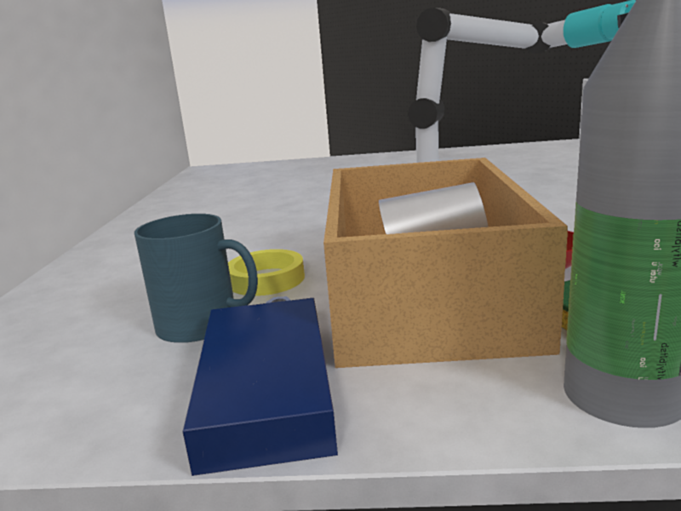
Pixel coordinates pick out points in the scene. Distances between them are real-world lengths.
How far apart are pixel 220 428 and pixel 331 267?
0.527 ft

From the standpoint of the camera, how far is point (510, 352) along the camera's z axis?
50.5 cm

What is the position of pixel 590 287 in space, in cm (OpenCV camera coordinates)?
(17.4, 2.2, 39.6)

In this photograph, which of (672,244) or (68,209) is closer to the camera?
(672,244)

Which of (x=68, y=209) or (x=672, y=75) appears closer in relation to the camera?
(x=672, y=75)

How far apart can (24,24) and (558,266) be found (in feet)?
2.650

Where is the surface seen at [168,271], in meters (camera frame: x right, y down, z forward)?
(-0.168, 0.015, 0.555)

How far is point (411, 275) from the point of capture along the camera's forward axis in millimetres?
481

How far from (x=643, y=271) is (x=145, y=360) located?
437mm

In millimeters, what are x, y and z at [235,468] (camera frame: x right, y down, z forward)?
(-73, 149, 397)

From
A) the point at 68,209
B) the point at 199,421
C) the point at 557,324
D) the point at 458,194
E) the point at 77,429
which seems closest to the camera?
the point at 199,421

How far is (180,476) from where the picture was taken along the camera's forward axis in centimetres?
39.6

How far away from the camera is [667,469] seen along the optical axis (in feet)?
1.217

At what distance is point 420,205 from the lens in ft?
1.898

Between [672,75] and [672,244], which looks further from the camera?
[672,244]

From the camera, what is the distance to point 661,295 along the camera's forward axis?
1.213 feet

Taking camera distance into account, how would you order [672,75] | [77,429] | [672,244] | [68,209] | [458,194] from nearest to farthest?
1. [672,75]
2. [672,244]
3. [77,429]
4. [458,194]
5. [68,209]

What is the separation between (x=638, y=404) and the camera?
15.76 inches

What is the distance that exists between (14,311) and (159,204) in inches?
19.13

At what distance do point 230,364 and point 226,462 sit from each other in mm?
84

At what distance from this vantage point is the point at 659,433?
1.312ft

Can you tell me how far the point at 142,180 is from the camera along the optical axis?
47.88 inches

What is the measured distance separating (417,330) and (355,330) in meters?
0.054
